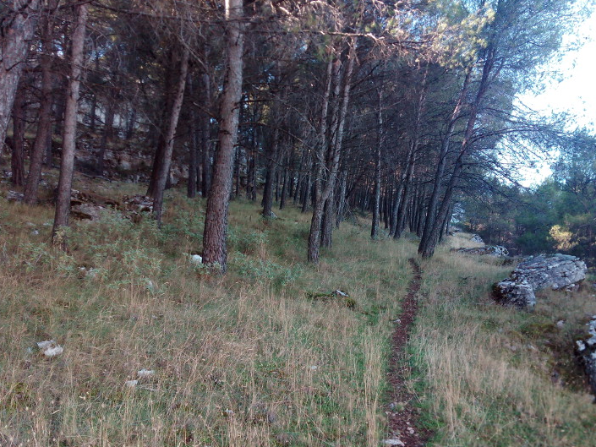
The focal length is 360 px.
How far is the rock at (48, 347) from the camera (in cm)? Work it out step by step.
Edge pixels: (38, 348), (63, 348)
Actual span ≈ 28.6 cm
Span in pixels = 63 − 38 = 25 px
Distance = focal length × actual span / span in pixels = 360 × 28.6 / 25 = 411.8 cm
